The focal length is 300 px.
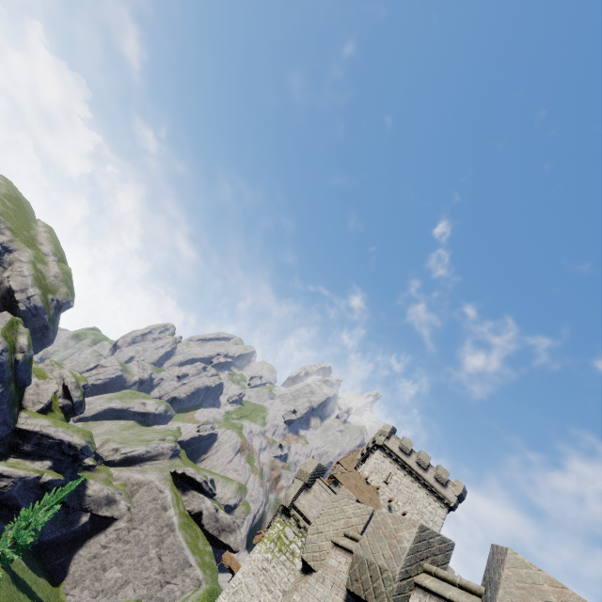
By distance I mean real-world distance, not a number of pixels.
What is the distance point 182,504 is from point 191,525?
409cm

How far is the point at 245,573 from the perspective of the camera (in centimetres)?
1958

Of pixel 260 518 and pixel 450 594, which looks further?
pixel 260 518

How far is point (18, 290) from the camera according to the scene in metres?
58.7

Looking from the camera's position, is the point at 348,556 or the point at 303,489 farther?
the point at 303,489

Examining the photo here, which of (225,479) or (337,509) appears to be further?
(225,479)

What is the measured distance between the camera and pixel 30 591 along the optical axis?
37.8 metres

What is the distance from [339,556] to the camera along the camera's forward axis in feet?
26.1

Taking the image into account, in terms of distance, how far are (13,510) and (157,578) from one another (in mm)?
22934

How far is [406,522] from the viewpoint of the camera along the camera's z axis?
7.03m

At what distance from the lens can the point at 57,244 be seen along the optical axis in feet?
250

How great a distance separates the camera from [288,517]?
22000 mm

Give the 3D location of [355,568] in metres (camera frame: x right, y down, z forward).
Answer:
(1.24, 6.13, 6.89)

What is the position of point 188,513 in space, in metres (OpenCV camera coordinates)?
(-20.90, 39.44, 55.97)

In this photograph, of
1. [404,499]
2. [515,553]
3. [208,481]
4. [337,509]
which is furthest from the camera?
[208,481]

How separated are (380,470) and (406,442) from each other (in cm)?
514

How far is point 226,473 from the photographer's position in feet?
259

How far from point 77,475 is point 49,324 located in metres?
33.1

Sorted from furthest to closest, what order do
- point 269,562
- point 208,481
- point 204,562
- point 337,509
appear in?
point 208,481, point 204,562, point 269,562, point 337,509

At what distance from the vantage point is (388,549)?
22.0ft

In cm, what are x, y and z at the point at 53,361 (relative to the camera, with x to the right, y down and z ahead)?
(-4724, 1156, 5738)

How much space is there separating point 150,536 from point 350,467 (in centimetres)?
3418

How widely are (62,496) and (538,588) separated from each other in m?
53.6
